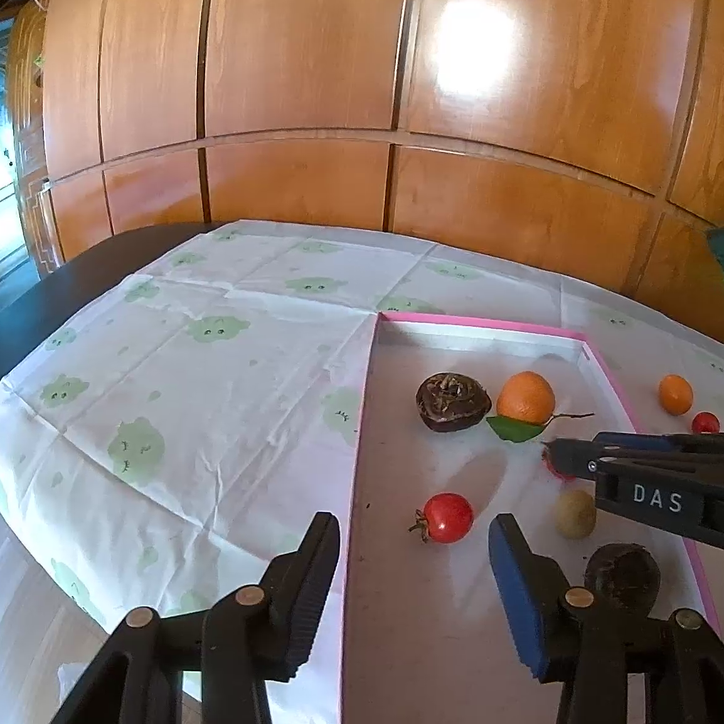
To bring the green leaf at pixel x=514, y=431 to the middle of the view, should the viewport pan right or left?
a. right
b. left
a

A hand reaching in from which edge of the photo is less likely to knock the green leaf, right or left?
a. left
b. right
a

